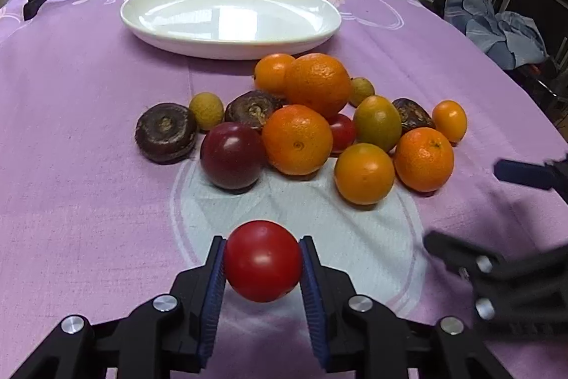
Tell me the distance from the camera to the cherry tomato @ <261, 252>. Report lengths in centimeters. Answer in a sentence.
It's roughly 10.2 cm from the lens.
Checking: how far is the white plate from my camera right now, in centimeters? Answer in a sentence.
I'd estimate 34.4 cm.
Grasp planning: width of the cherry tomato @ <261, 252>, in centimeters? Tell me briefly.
About 2.8 cm, judging by the image.
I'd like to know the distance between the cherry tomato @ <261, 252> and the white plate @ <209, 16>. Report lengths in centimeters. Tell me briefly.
Straight line: 33.3 cm.
